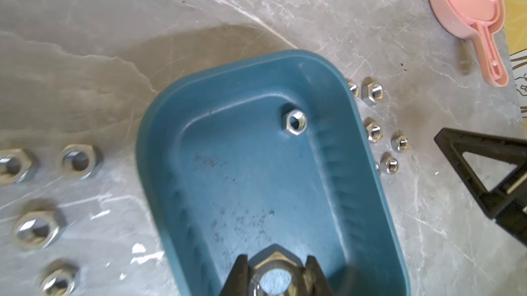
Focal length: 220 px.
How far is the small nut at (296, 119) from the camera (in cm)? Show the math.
Real size ~ 2.4 cm
Edges: (296, 109), (296, 134)
Size in pixels = 134 - 109 = 25 px
Depth = focal length * real size / size in pixels = 220 * 2.4 / 25 = 21.1 cm
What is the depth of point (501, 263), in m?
0.345
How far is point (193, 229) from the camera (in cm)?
19.6
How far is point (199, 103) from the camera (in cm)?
18.8
